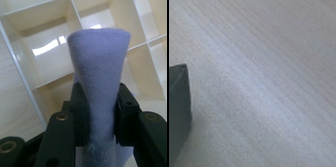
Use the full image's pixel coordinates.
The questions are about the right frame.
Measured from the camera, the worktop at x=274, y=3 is 12 cm away.
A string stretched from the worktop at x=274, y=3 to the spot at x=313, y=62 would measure 3 cm.
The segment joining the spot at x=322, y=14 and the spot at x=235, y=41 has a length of 4 cm.
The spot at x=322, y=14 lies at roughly 12 cm from the camera.
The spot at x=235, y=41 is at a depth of 12 cm.
